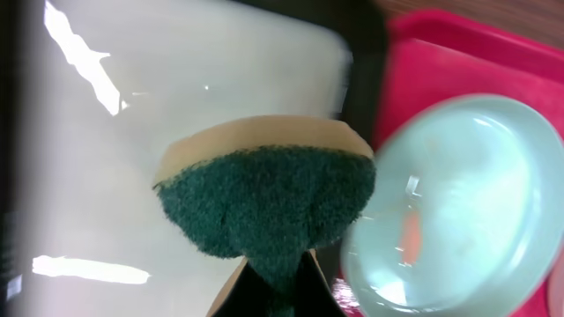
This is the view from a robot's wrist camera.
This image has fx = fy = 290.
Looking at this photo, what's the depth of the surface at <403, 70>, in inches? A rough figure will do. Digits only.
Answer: 7
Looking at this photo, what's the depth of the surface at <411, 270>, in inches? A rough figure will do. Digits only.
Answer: 9
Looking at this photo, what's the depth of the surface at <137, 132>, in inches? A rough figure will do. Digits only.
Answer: 6
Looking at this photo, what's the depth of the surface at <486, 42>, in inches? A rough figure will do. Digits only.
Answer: 7
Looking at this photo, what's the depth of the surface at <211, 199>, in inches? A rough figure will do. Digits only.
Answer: 3
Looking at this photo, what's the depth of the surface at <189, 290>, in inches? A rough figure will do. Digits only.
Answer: 7
